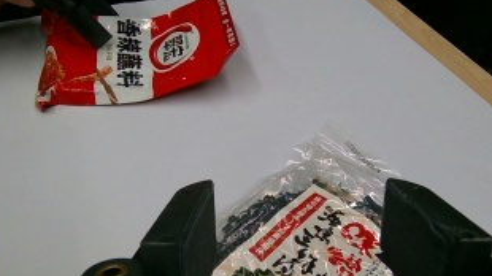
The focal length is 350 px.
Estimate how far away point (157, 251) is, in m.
0.068
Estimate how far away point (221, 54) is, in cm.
37.6
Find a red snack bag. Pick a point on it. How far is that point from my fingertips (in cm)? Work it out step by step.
Where the fingertips would meet: pixel (296, 201), depth ≈ 11.2 cm
Red snack bag: pixel (167, 49), depth ≈ 39.7 cm
Forward = object depth − fingertip depth = 39.7 − 11.2 = 28.5 cm
Right of the fingertips ≈ -12.6 cm
Down from the fingertips ≈ -15.8 cm
Total distance = √(forward² + right² + down²) = √(28.5² + (-12.6)² + (-15.8)²) = 34.9 cm
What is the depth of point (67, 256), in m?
0.262
